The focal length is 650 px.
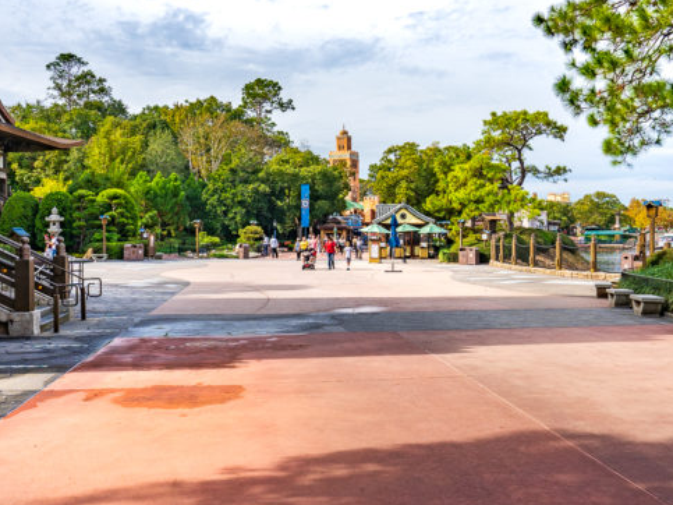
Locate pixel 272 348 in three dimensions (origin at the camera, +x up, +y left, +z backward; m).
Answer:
(-1.46, 0.97, -9.95)

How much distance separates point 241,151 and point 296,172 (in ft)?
32.2

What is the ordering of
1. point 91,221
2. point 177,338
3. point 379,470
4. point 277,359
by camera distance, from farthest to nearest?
point 91,221 > point 177,338 > point 277,359 > point 379,470

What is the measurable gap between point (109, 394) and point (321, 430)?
270cm

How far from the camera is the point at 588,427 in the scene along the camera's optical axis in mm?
5770

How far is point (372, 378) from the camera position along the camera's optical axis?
25.5 feet

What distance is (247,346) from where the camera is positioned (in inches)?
397

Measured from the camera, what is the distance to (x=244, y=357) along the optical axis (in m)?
9.14

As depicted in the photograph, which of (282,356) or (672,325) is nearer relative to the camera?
(282,356)

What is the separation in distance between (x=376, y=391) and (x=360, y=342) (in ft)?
10.7

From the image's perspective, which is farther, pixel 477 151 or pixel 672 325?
pixel 477 151

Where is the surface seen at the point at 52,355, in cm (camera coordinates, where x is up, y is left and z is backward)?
(-146, 407, -941)

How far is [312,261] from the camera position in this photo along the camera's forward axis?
103 feet

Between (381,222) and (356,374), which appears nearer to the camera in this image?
(356,374)

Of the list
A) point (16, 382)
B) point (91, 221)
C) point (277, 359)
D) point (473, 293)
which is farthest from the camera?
point (91, 221)

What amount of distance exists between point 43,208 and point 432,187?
109ft

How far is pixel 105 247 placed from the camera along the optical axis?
39716 mm

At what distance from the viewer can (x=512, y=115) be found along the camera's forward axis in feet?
153

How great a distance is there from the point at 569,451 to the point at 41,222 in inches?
1579

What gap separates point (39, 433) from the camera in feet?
18.6

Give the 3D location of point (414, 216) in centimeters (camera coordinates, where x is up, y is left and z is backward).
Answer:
(296, -651, -5345)

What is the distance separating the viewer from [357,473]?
467 centimetres

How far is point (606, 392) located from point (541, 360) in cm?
182
